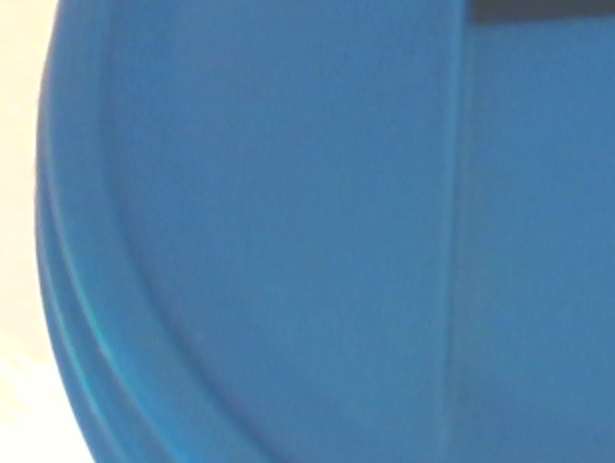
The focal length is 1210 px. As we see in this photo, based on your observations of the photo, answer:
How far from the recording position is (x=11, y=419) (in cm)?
40.5

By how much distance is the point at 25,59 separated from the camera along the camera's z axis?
35.0 cm

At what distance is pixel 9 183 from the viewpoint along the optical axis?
368 millimetres

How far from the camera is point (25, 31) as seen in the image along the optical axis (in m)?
0.35

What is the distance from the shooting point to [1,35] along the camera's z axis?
13.64 inches
